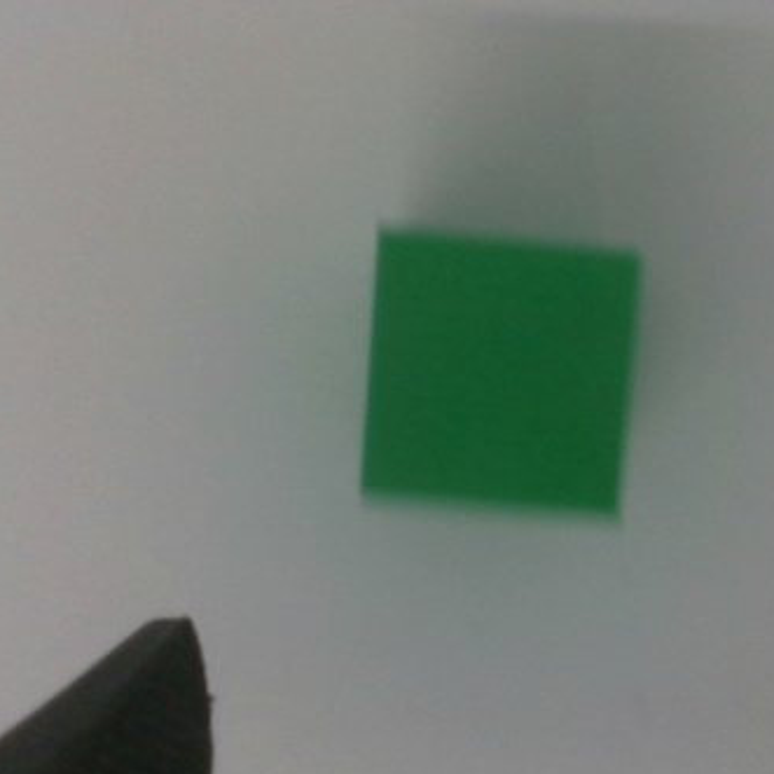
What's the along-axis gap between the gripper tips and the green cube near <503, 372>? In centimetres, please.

8.2

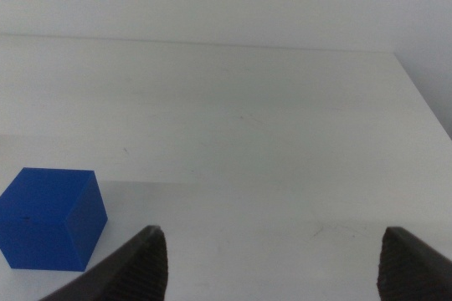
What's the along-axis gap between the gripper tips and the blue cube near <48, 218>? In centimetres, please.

10.8

